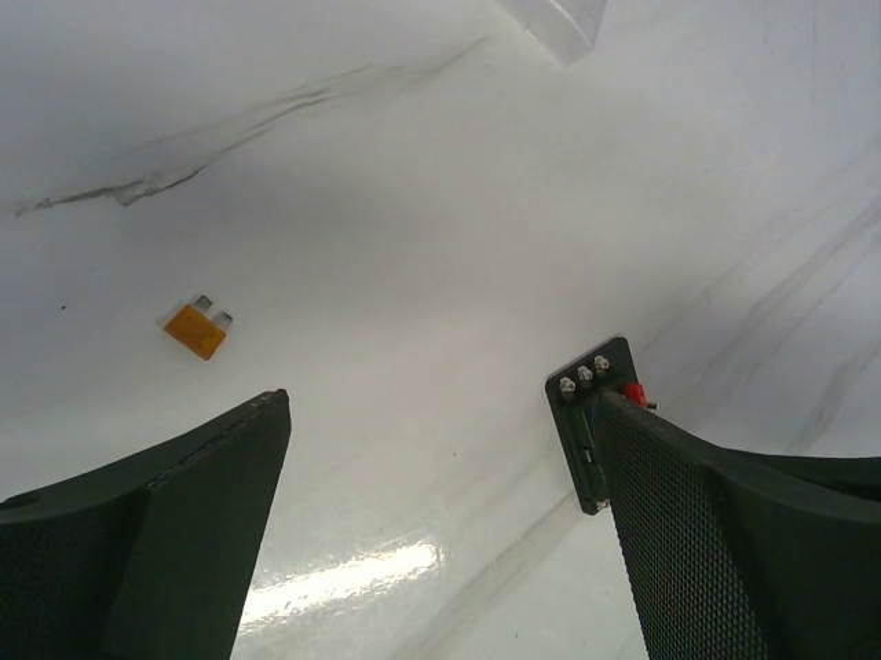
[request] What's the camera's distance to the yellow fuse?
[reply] 0.199 m
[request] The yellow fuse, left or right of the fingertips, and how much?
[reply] Left 0.083 m
